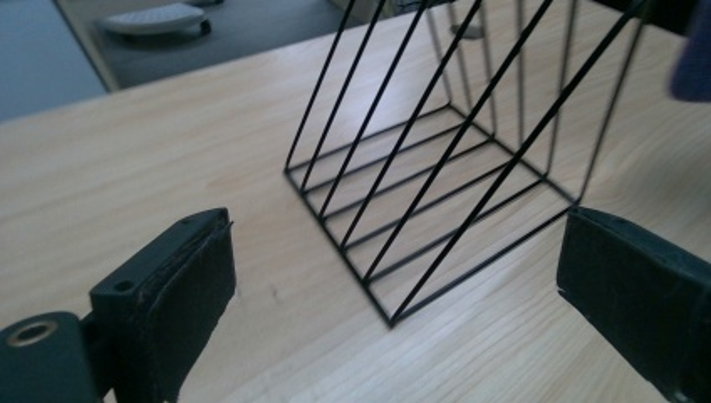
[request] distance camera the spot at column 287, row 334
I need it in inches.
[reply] 9.0 in
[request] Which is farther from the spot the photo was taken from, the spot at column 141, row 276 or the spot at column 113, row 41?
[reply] The spot at column 113, row 41
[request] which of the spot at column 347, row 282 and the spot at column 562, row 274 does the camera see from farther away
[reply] The spot at column 347, row 282
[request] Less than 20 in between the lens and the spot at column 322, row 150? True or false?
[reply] True
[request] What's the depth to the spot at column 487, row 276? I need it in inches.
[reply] 10.1 in
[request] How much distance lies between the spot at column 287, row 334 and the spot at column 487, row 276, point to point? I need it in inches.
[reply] 5.6 in
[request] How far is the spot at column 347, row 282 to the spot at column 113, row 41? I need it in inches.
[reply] 75.4 in
